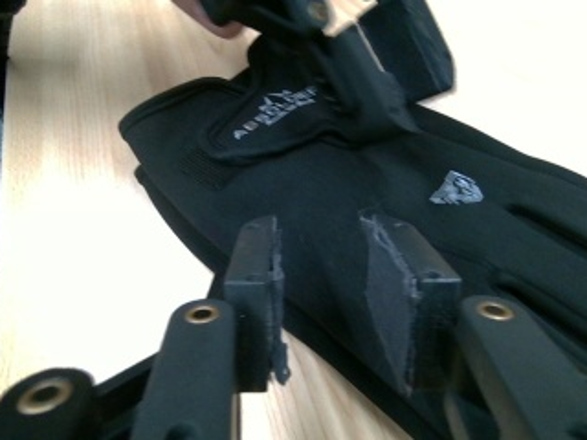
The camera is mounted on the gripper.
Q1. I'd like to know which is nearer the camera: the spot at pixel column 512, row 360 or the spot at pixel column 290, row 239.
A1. The spot at pixel column 512, row 360 is nearer.

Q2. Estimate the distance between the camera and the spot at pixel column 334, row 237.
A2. 150 millimeters, roughly.

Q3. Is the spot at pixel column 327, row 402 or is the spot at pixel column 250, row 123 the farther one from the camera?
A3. The more distant is the spot at pixel column 250, row 123.

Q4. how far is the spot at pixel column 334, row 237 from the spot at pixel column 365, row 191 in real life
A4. Estimated: 32 millimeters.

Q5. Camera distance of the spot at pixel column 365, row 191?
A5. 170 millimeters, roughly.

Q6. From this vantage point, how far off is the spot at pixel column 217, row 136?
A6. Maybe 191 millimeters.

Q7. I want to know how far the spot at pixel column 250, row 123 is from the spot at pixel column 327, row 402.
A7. Estimated: 127 millimeters.

